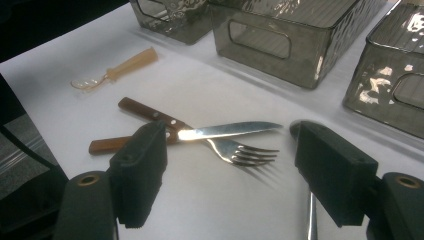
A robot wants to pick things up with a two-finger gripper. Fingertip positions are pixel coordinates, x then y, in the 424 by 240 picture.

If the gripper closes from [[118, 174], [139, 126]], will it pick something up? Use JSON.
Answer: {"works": false, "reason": "slips"}

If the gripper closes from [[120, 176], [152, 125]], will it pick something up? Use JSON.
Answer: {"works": false, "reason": "misses"}

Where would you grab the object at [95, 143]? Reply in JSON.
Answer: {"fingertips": [[105, 162], [114, 134]]}

